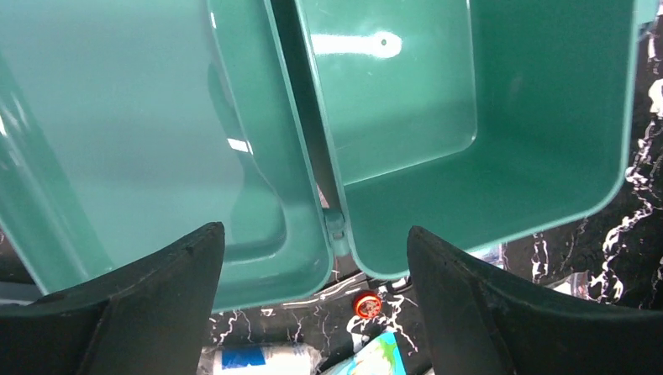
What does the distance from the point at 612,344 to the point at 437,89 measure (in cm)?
26.4

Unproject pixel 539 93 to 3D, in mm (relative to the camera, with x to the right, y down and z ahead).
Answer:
(133, -60, 236)

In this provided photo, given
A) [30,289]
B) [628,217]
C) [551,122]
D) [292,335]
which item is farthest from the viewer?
[628,217]

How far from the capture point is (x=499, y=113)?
27.9 centimetres

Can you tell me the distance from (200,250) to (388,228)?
13.3 centimetres

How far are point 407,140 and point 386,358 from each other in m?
0.215

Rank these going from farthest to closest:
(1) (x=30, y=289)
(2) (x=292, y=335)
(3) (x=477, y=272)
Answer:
(2) (x=292, y=335) > (1) (x=30, y=289) > (3) (x=477, y=272)

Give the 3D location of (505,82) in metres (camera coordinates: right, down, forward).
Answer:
(0.125, -0.075, 0.265)

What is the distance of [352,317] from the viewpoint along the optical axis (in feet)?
1.143

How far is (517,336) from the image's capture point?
0.067 m

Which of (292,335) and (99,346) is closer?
(99,346)

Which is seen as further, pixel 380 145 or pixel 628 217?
pixel 628 217

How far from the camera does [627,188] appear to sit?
37.5 cm

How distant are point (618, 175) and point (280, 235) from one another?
0.187 metres

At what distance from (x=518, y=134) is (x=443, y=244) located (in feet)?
0.611

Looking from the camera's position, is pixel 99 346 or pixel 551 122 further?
pixel 551 122

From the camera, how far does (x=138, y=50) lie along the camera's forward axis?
179mm

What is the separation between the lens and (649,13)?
17.3cm

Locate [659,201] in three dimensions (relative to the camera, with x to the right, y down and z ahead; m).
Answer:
(0.346, 0.015, 0.391)

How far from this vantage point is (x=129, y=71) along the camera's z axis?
18.3 cm

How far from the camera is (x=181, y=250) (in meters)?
0.107

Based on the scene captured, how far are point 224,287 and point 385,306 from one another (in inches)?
7.92

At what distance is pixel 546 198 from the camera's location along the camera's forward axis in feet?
0.721
